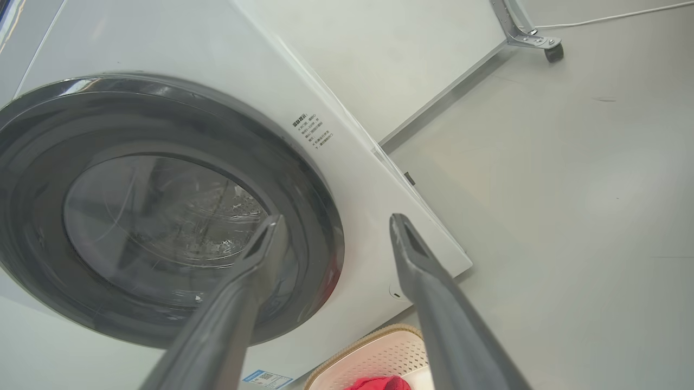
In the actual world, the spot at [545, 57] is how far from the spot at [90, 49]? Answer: About 105.8cm, straight-line.
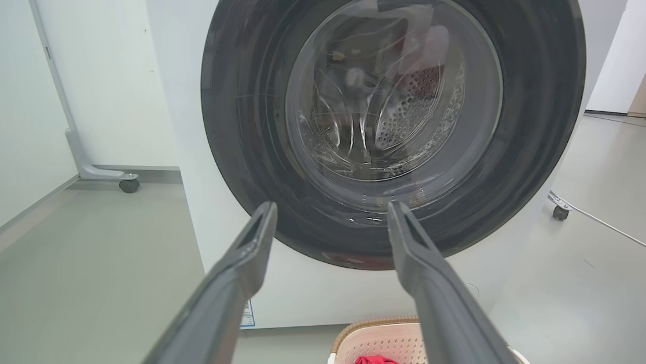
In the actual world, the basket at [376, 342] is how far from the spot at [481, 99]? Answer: About 42.9cm, straight-line.
